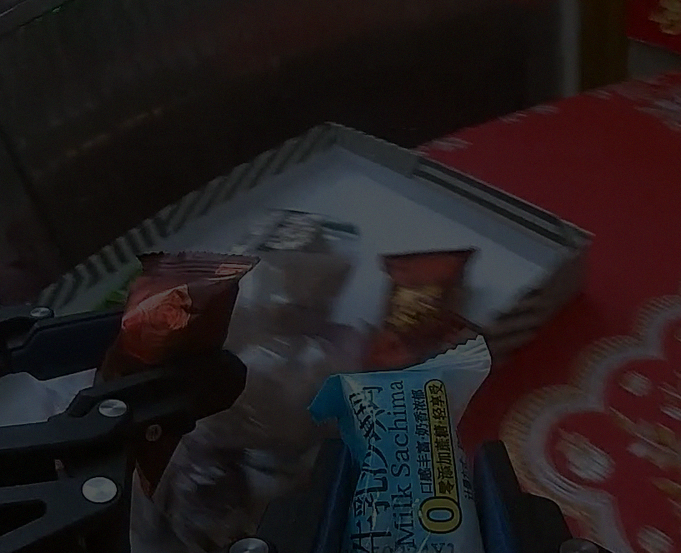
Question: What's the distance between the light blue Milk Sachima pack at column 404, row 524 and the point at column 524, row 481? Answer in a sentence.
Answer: Going straight from the light blue Milk Sachima pack at column 404, row 524 to the point at column 524, row 481 covers 11.3 cm.

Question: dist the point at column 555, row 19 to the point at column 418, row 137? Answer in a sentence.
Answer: distance from the point at column 555, row 19 to the point at column 418, row 137 is roughly 28.2 cm

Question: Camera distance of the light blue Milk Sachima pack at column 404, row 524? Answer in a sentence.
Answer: The camera is separated from the light blue Milk Sachima pack at column 404, row 524 by 9.0 cm.

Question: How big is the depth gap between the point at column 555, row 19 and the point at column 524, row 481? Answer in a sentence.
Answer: Depth-wise, the point at column 555, row 19 exceeds the point at column 524, row 481 by 45.5 cm.

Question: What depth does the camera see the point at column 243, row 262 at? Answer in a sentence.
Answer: The z-distance from the camera to the point at column 243, row 262 is 14.5 cm.

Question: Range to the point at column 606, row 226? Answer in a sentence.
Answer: The point at column 606, row 226 appears at a camera distance of 28.5 cm.

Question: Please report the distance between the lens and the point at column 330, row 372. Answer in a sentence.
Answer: The point at column 330, row 372 lies at roughly 18.9 cm from the camera.

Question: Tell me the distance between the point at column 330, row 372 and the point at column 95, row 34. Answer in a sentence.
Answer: In the real scene, the point at column 330, row 372 and the point at column 95, row 34 are separated by 43.7 cm, point to point.

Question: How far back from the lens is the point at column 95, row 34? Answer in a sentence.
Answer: In camera coordinates, the point at column 95, row 34 has a depth of 42.5 cm.

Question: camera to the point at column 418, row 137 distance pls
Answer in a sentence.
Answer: From the viewpoint of this photo, the point at column 418, row 137 is 66.1 cm away.

